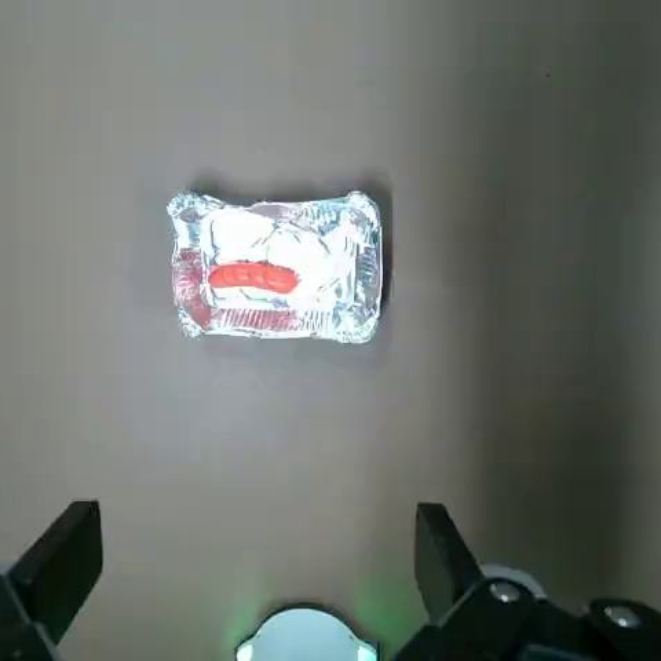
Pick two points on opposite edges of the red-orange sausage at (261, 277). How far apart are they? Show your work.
True size ≈ 10.0 cm
Edge pixels: (210, 272), (298, 281)
Size in pixels = √((298 - 210)² + (281 - 272)²) = 88 px
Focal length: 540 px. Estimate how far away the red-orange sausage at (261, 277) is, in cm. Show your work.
Depth = focal length · true size / size in pixels = 540 · 10.0 / 88 = 61.4 cm
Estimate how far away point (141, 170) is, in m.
0.601
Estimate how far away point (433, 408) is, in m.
0.634
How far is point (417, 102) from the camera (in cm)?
55.9
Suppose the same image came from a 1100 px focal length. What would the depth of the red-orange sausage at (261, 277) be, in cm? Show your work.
Depth = focal length · true size / size in pixels = 1100 · 10.0 / 88 = 125.0 cm
